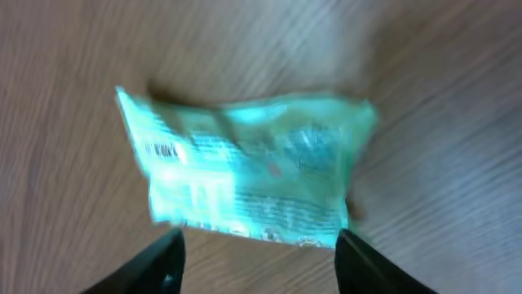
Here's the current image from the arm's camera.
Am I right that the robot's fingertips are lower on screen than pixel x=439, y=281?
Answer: Nope
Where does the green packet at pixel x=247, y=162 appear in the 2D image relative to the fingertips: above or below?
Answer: Above
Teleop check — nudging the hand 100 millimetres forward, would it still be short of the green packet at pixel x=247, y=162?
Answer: Nope
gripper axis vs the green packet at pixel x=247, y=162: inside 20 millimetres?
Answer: Yep
